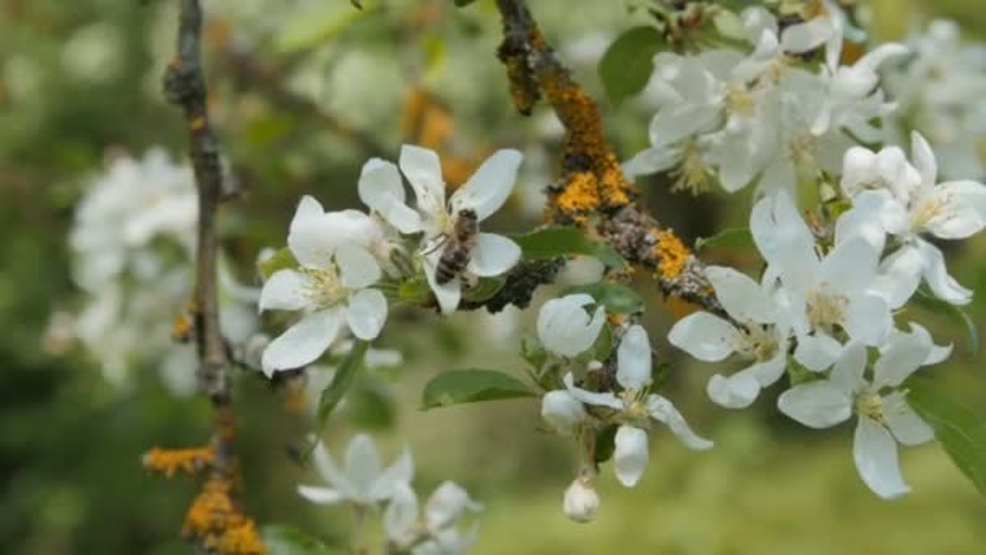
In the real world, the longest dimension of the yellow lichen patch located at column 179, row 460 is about 0.015 m.
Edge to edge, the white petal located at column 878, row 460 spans 0.007 m.
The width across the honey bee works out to 0.005 m.
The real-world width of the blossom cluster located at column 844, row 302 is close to 0.052 m.
